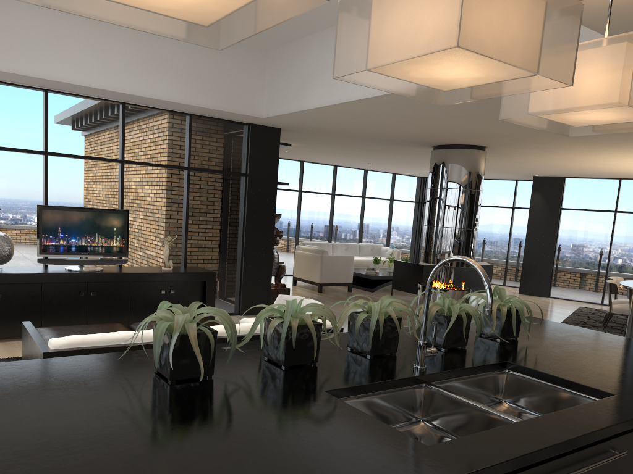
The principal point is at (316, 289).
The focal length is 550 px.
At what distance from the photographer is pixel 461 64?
5.48 feet

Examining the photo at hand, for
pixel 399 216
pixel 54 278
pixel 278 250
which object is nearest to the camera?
pixel 54 278

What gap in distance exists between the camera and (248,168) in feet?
25.2

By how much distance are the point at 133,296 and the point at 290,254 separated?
6.95 meters

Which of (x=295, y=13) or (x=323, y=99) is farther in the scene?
(x=323, y=99)

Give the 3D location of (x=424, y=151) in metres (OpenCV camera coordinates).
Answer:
(1.86, -2.37, 9.37)

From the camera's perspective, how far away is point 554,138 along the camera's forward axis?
703cm

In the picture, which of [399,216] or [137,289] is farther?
[399,216]

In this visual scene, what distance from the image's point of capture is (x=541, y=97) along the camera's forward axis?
7.22 ft

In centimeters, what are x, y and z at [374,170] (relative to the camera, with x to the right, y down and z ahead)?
(150, -306, 1398)

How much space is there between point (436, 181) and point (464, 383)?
6932mm

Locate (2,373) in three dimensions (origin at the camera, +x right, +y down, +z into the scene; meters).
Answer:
(-0.91, 0.24, 1.57)

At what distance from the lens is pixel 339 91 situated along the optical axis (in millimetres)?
5759

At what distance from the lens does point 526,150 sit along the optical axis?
27.5ft

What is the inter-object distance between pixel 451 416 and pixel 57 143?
6093 millimetres

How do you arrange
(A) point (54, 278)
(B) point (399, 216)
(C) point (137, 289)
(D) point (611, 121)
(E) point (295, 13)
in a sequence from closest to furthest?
(E) point (295, 13), (D) point (611, 121), (A) point (54, 278), (C) point (137, 289), (B) point (399, 216)

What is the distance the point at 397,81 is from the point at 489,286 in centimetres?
86

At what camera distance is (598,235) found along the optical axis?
11.9m

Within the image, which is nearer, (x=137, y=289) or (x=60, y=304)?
(x=60, y=304)

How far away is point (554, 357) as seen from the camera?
2258 millimetres

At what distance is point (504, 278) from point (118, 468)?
1415cm

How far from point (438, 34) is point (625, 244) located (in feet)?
39.2

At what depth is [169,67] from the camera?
6.29 metres
